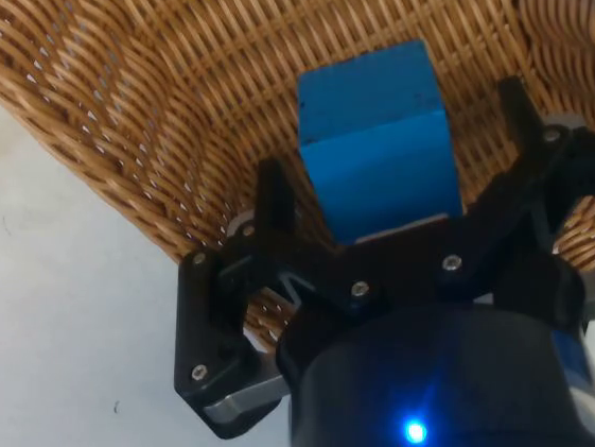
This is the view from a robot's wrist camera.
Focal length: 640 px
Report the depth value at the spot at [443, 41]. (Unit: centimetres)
25.6
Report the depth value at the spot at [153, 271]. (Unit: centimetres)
35.9
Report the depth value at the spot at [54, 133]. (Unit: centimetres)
21.6
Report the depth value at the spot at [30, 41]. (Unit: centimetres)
21.1
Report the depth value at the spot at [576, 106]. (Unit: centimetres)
26.8
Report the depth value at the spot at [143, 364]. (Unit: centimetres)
41.9
